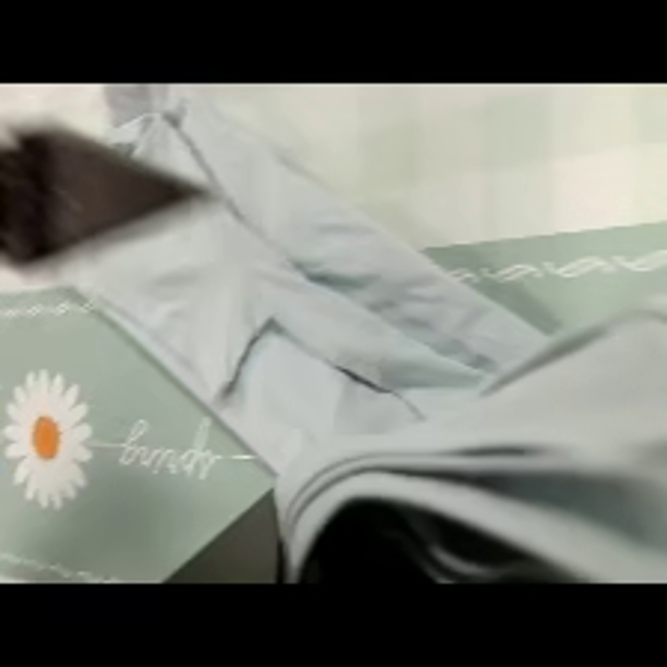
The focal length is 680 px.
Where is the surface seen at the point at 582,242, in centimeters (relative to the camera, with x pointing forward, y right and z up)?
(35.8, 15.3, 6.7)

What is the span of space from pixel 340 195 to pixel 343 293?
0.065 metres

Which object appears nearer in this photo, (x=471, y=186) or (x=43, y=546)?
(x=471, y=186)

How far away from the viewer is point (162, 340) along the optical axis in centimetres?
52.1

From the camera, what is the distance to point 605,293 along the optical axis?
0.351 m

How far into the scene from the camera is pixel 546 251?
36.8 cm

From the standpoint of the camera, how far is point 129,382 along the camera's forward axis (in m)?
0.546

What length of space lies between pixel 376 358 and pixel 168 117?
0.869 feet

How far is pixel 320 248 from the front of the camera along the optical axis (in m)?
0.441

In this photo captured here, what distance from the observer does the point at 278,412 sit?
1.474 ft

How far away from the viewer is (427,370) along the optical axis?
39.2cm

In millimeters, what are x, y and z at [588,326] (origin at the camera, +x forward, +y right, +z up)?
(354, 154, 23)

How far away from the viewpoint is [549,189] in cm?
36.9

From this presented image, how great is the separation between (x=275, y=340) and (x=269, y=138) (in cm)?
14.2

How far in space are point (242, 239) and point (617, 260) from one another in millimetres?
241

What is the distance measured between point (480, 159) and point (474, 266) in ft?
0.202

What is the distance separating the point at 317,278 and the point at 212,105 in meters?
0.164

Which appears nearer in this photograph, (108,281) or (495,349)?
(495,349)

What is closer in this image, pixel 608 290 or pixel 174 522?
pixel 608 290

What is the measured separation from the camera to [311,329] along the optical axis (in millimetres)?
437

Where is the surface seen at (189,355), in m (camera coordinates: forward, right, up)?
(0.504, -0.074, 0.011)
